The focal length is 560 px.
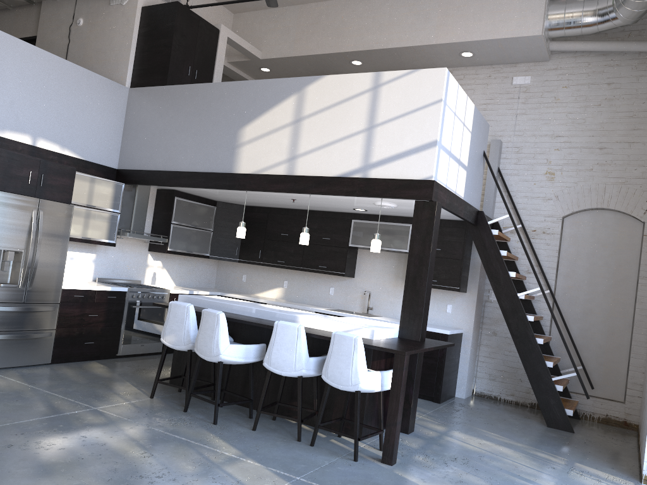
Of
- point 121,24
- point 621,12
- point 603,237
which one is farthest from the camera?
point 121,24

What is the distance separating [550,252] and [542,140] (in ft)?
4.95

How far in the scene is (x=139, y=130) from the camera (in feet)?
24.0

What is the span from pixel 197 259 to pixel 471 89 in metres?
4.91

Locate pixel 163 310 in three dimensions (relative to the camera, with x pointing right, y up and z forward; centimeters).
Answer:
(-215, -80, 752)

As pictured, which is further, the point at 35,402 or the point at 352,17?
the point at 352,17

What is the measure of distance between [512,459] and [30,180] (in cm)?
537

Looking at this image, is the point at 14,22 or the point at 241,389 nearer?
the point at 241,389

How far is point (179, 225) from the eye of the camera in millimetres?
8064

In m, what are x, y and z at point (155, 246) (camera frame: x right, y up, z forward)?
(-2.41, 0.07, 8.01)

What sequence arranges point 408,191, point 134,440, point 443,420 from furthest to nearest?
point 443,420 > point 408,191 > point 134,440

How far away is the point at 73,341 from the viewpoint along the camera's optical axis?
20.8 ft

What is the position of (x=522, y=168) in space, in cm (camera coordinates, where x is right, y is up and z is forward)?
(270, 111, 759)

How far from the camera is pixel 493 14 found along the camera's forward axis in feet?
23.4

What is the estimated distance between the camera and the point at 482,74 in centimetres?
798

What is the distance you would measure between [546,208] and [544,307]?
1.30 m

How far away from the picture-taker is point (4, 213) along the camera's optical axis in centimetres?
549

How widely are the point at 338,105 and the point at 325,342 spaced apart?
252cm

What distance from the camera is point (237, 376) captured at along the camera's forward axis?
550 centimetres

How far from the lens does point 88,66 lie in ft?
25.9

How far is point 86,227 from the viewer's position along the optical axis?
6.72 m

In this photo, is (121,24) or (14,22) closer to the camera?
(121,24)

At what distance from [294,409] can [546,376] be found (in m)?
3.02
